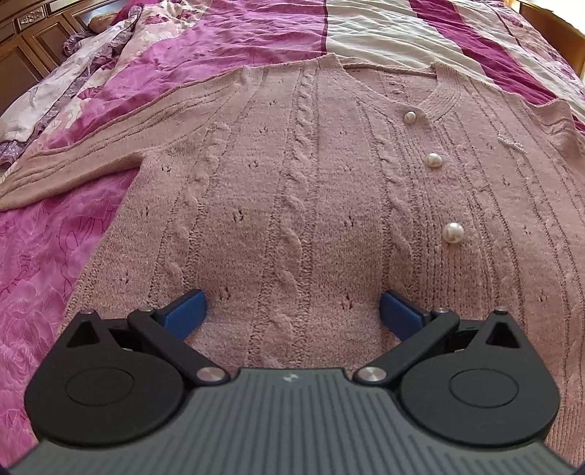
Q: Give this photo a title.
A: Pink Knitwear Laid Out Flat
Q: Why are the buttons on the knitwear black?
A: They aren't black; the buttons are pearly white.
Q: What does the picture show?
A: A dusty pink cable-knit garment lies spread out on a purple and cream patterned cover, with a black gripper in the foreground.
Q: Answer this for the image: the point at (138, 323) closer to the camera than the point at (410, 197)? Yes or no?
A: yes
